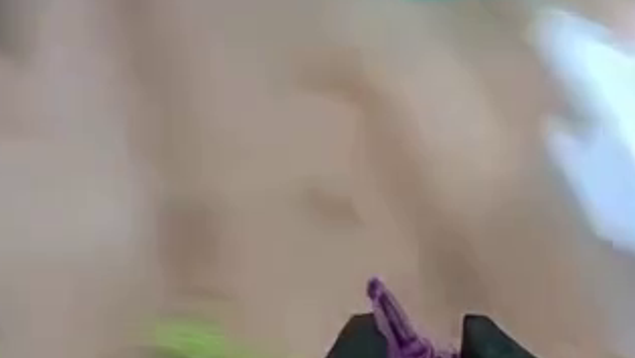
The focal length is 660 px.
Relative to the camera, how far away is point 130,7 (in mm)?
398

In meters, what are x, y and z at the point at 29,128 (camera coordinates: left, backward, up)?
(0.140, -0.340, 0.024)

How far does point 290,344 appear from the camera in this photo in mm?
266

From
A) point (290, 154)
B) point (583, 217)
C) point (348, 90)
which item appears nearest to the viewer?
point (583, 217)

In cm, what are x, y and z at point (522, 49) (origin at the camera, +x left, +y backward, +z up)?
(-11.9, -37.6, 7.4)

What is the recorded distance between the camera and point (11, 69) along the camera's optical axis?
36.6cm

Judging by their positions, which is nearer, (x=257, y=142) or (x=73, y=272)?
(x=73, y=272)

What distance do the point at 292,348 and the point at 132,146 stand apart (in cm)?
13.4

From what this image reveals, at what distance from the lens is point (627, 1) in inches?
15.90

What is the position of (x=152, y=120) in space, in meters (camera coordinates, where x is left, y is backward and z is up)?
(0.082, -0.343, 0.029)

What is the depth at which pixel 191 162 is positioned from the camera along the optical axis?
1.070ft

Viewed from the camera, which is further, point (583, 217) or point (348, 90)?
point (348, 90)

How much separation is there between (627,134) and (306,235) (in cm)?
14.3

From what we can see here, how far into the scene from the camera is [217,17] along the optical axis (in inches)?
15.44

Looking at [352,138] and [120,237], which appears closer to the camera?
[120,237]

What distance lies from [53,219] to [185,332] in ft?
0.280

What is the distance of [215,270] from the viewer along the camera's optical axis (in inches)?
11.37

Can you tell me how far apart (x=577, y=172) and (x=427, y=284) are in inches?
3.10

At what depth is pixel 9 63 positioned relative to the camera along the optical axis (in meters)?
0.369

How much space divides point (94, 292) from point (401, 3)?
241 millimetres

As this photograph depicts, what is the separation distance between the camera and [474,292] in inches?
11.01

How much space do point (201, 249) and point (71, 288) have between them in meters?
0.055

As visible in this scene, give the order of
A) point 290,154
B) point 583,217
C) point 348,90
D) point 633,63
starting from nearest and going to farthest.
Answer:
1. point 583,217
2. point 633,63
3. point 290,154
4. point 348,90
